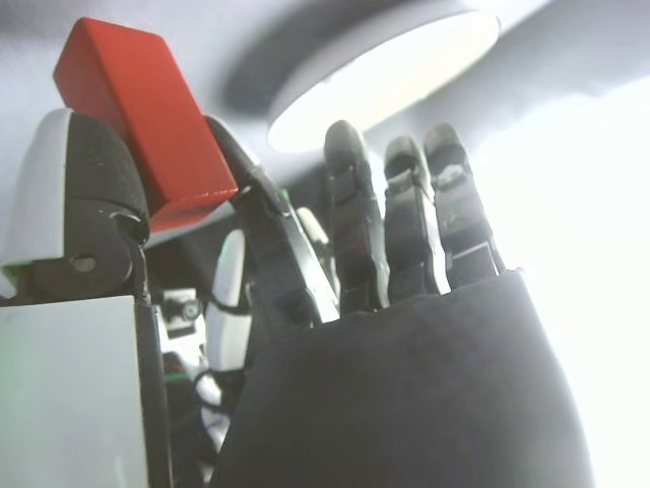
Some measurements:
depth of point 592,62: 0.341 meters
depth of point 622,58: 0.325 meters
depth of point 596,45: 0.328 meters
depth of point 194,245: 0.761 meters
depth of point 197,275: 0.780 meters
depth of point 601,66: 0.339 meters
